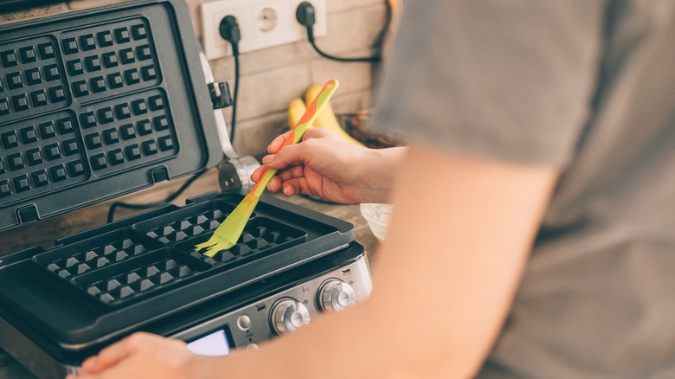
(1) Work out how long the silicone pastry brush is.
Solution: approximately 19.5 centimeters
(2) From this vantage point, how far off is the silicone pastry brush?
Solution: approximately 106.8 centimeters
